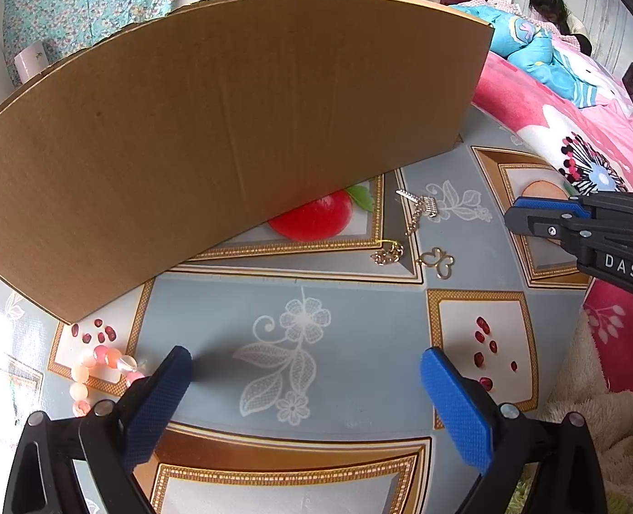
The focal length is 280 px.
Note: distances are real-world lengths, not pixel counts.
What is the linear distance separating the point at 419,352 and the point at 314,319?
5.0cm

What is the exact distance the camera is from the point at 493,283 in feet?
0.44

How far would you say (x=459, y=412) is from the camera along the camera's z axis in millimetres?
73

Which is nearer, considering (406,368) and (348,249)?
(406,368)

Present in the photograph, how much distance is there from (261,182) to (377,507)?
0.15 m

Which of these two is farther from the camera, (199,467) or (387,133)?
(387,133)

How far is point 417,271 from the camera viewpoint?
13.6cm

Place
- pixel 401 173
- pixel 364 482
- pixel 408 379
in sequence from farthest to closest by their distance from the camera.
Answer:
pixel 401 173 > pixel 408 379 > pixel 364 482

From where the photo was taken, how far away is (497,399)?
98mm

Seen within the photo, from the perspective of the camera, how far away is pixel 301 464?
0.09 m

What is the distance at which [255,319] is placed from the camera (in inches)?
4.74

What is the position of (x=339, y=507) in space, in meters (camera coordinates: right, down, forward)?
(0.011, 0.097, 0.076)

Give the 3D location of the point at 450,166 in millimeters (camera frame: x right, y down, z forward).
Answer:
(101, -69, 186)

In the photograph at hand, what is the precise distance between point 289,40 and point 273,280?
0.10 metres

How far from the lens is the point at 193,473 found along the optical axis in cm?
8.0

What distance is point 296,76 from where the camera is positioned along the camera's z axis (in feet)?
0.29

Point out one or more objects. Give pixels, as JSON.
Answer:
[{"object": "pink bead bracelet", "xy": [101, 373]}]
